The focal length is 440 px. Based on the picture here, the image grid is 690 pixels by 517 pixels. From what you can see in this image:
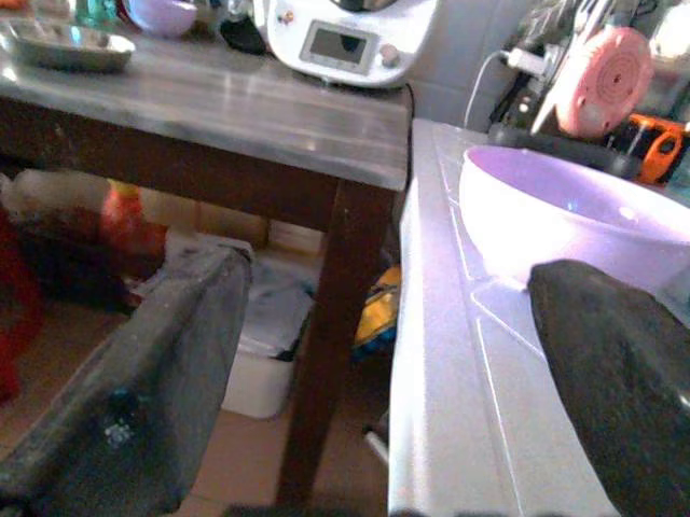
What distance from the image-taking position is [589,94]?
2.023 feet

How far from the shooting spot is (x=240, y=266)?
9.4cm

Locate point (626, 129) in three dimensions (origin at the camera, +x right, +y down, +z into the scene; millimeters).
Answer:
(411, -178, 634)

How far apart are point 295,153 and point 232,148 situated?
6.4cm

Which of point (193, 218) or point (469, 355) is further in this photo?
point (193, 218)

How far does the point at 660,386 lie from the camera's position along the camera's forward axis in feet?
0.201

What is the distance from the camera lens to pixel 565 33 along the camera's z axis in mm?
780

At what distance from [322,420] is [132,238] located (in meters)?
0.729

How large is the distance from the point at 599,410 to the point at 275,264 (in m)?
0.966

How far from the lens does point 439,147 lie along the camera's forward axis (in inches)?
22.52

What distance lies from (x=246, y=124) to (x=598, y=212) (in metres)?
0.340

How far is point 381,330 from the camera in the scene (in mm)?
852

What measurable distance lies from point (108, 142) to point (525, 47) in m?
0.731

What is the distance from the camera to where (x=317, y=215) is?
0.494 m

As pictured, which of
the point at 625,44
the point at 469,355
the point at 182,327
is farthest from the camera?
the point at 625,44

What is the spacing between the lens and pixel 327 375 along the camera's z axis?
0.594 m

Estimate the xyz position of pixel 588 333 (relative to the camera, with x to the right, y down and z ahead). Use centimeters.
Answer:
(4.4, 1.5, 7.9)

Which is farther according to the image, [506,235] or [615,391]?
[506,235]

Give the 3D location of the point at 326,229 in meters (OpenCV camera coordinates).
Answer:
(-0.022, -0.025, 0.501)

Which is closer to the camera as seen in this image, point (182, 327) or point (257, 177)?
point (182, 327)

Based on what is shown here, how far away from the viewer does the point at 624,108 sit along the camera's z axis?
2.099 feet

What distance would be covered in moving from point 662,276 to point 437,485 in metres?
0.159

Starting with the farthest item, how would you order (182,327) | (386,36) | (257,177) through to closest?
(386,36)
(257,177)
(182,327)
